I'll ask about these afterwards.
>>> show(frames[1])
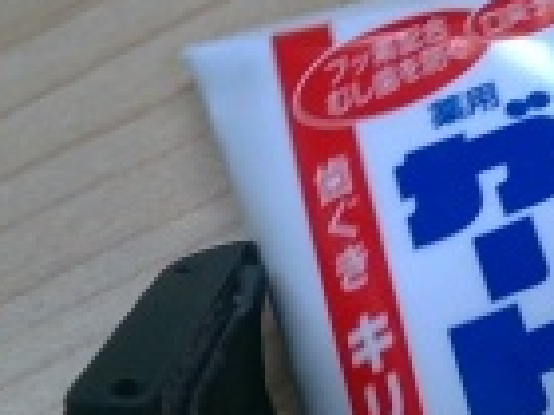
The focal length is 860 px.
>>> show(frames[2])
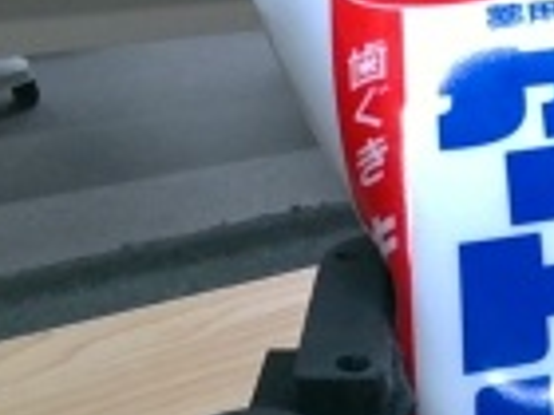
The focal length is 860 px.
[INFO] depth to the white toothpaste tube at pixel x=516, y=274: 0.08 m
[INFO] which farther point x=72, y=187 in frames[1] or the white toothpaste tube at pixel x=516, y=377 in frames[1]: Point x=72, y=187 in frames[1]
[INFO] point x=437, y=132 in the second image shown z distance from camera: 0.09 m
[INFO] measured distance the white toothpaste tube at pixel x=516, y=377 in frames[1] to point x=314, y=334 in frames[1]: 0.02 m
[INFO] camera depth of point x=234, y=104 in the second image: 1.83 m
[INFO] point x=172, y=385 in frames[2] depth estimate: 0.38 m
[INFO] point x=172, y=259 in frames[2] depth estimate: 1.39 m
